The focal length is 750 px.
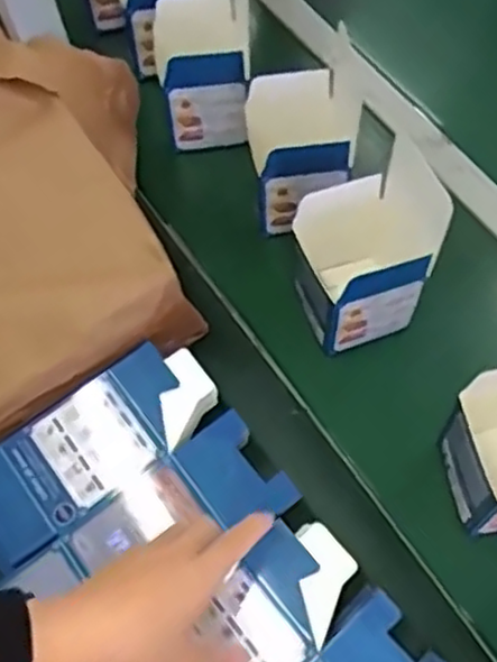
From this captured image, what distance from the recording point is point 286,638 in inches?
21.77

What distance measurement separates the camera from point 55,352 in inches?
21.50

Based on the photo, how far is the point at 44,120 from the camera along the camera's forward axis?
648 mm

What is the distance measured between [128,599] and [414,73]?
0.759 meters

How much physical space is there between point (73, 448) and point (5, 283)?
0.472ft

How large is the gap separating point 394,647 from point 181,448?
19.6 cm

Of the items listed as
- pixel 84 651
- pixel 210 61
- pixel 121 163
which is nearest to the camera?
pixel 84 651

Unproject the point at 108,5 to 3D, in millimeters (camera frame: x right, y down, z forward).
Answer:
(-149, -348, 786)

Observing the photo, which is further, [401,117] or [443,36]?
[443,36]

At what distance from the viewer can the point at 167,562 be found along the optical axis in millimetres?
438

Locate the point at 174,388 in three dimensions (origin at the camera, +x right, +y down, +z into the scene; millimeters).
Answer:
(-54, 42, 559)

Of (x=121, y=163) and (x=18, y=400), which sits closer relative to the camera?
(x=18, y=400)

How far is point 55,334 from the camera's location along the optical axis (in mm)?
555

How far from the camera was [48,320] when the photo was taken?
0.564m

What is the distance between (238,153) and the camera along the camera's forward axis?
0.755 metres

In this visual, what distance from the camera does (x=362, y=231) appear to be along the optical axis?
62.8 centimetres

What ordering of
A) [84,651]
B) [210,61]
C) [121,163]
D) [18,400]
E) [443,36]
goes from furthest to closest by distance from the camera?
[443,36] → [121,163] → [210,61] → [18,400] → [84,651]

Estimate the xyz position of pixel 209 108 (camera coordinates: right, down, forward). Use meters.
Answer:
(-0.037, -0.213, 0.705)

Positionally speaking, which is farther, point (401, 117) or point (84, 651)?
point (401, 117)

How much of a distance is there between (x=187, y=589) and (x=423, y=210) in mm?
355

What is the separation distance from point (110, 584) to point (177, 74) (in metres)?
0.437

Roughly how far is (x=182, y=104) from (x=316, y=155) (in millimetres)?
163

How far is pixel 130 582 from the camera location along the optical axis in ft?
1.382
